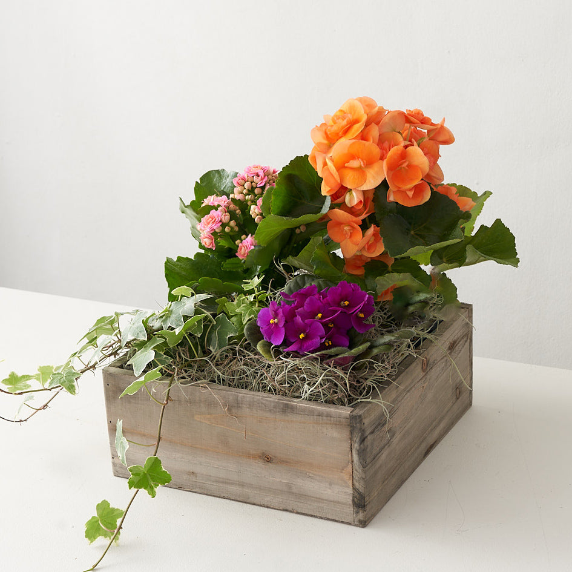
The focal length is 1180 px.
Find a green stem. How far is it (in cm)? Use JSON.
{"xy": [138, 489], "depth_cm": 104.0}
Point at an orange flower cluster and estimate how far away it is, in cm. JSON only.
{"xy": [371, 163], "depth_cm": 110.9}
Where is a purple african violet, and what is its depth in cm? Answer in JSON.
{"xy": [317, 317], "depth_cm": 108.9}
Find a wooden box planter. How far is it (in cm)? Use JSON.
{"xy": [300, 435], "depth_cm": 106.6}
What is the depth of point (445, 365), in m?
1.21
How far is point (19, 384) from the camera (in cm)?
119.4
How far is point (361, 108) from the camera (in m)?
1.12
